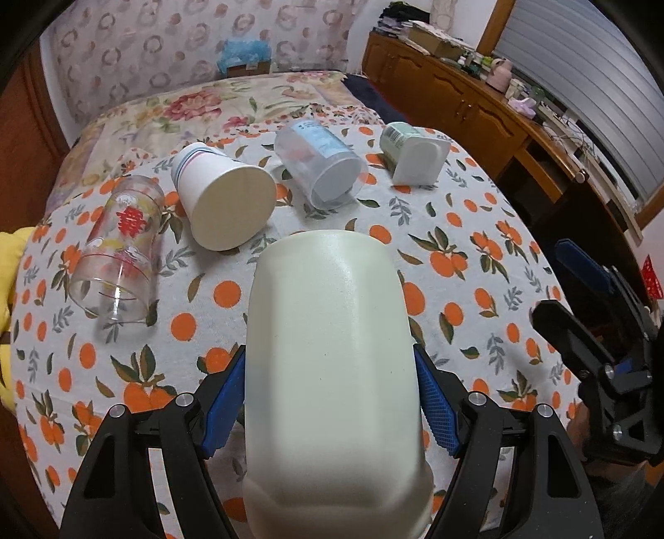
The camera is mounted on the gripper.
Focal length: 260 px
1. Measure the striped paper cup seen at (220, 203) to the spot at pixel (345, 112), straight line.
1: 169.1 centimeters
2: 26.0 centimeters
3: 48.5 centimeters
4: 90.6 centimeters
4
2. How far from the camera would you say the cream-white cup seen at (332, 357) is?
1: 4.3 centimeters
2: 1.2 centimeters
3: 8.3 centimeters
4: 2.3 centimeters
3
3. Estimate the camera's range to the orange-print tablecloth seen at (477, 249).
1: 16.9 centimeters
2: 24.0 centimeters
2
